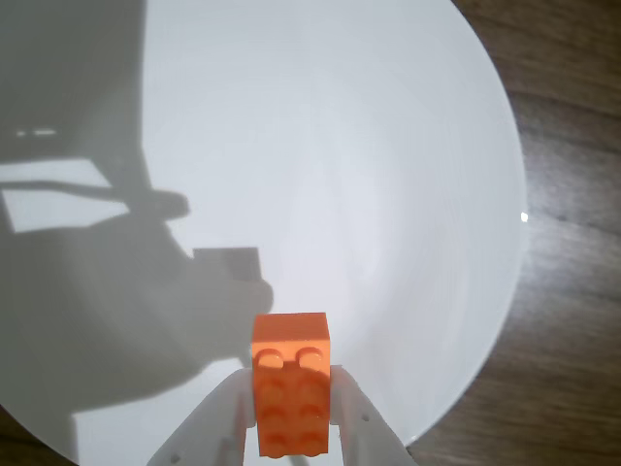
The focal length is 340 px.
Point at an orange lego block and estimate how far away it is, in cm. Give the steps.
Location: (303, 373)
Edge pixels: (253, 386), (329, 384)
Size in the image = √((329 - 253)² + (386 - 384)²) = 76 px
Actual size ≈ 1.9 cm
Depth = focal length × actual size / size in the image = 340 × 1.9 / 76 = 8.5 cm
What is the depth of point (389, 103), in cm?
10.2
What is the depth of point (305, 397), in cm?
8.4
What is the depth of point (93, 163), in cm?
11.3
